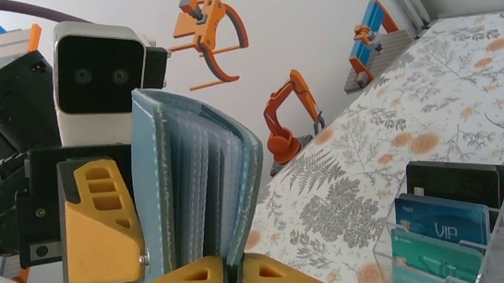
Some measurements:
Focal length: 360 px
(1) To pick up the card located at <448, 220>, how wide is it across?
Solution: approx. 37 millimeters
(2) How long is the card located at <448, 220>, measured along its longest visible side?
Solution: approx. 87 millimeters
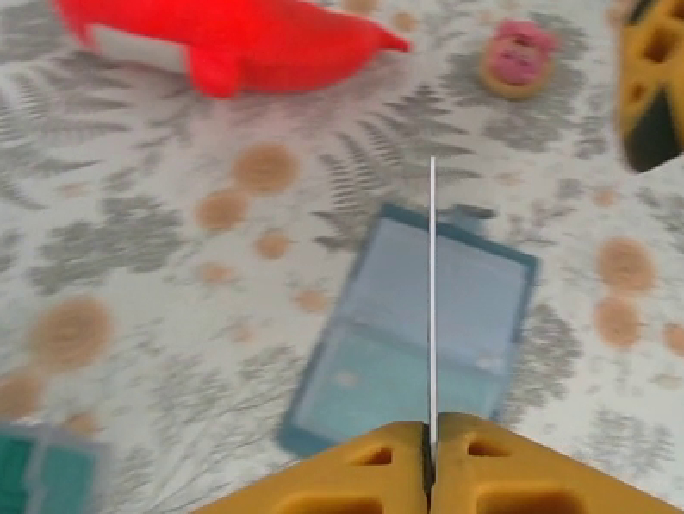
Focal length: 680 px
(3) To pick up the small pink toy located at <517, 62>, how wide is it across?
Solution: approx. 51 millimeters
